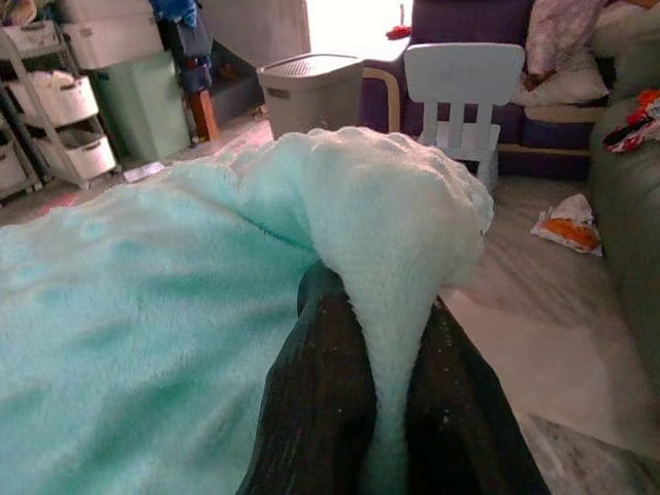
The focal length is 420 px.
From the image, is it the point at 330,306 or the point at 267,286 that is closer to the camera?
the point at 330,306

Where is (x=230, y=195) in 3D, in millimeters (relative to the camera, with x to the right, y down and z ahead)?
(-30, -15, 125)

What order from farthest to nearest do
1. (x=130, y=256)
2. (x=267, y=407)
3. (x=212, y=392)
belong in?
1. (x=130, y=256)
2. (x=212, y=392)
3. (x=267, y=407)

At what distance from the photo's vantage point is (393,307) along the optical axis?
0.215 ft

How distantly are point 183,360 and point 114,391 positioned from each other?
0.047ft

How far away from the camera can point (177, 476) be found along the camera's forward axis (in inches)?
3.11

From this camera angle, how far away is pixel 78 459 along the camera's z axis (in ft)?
0.262

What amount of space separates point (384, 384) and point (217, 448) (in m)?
0.042

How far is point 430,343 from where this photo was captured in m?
0.064

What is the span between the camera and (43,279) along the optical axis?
114 mm

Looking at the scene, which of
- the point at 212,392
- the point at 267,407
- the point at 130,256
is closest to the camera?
the point at 267,407

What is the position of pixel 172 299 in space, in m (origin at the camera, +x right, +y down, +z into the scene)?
(-0.039, 0.013, 0.104)

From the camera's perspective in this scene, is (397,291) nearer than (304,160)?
Yes

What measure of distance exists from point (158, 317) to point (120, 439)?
2.7cm

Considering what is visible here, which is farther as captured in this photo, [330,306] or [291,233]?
[291,233]

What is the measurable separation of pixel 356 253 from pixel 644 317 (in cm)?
112.9

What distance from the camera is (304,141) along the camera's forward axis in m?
0.111

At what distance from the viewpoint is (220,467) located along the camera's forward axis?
0.265 feet

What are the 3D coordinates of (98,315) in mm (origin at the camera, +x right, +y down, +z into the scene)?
(-55, 16, 98)

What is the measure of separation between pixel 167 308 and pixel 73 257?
4.2cm

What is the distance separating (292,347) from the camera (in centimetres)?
6.5

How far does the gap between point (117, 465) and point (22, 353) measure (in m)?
0.036

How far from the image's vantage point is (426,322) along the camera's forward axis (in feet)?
0.219
